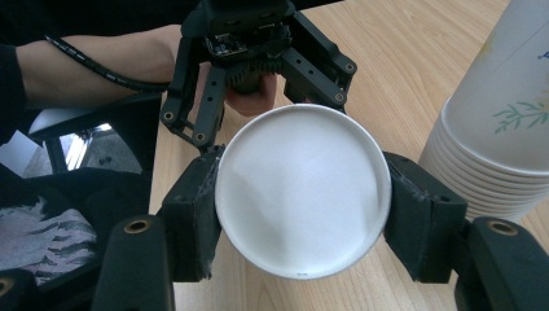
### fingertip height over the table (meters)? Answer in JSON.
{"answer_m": 0.137}

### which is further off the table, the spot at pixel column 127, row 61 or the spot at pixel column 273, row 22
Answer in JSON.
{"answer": "spot at pixel column 273, row 22"}

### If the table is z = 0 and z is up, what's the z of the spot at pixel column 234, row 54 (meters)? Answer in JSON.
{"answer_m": 0.140}

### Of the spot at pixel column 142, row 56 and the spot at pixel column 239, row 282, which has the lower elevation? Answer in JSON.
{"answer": "spot at pixel column 239, row 282"}

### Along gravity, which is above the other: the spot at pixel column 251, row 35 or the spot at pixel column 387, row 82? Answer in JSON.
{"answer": "spot at pixel column 251, row 35"}

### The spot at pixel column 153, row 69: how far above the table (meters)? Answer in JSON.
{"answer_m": 0.058}

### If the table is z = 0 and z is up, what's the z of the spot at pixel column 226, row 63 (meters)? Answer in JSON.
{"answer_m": 0.135}

